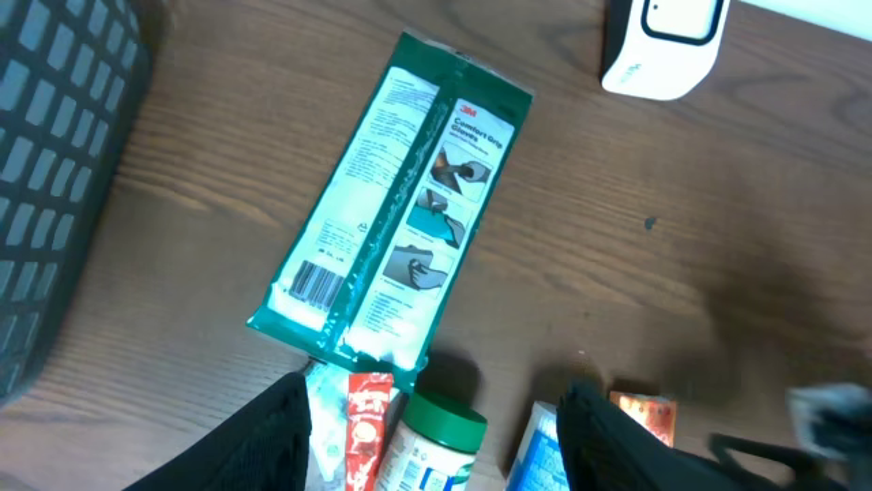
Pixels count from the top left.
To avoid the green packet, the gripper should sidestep right.
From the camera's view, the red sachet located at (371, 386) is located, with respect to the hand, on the left.
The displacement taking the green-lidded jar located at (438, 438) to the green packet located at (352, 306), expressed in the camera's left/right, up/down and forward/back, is 68 mm left, 92 mm up and 32 mm forward.
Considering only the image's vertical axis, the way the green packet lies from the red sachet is up.
